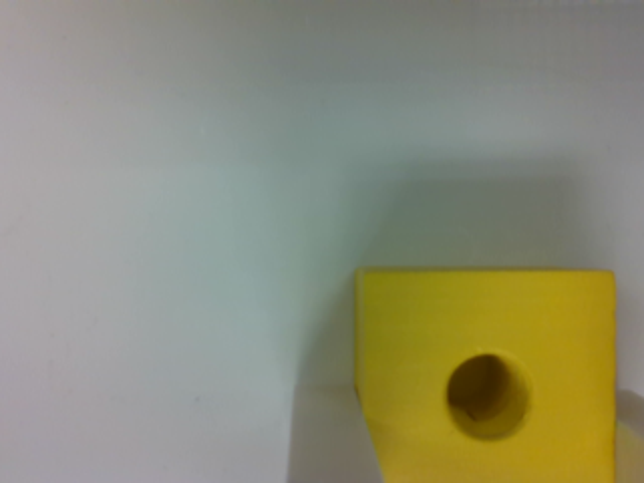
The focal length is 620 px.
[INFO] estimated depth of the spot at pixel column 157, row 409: 0.152 metres
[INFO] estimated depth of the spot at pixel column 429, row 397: 0.123 metres
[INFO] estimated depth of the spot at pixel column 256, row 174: 0.152 metres
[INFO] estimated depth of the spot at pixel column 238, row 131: 0.152 metres
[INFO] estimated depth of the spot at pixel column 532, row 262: 0.153 metres
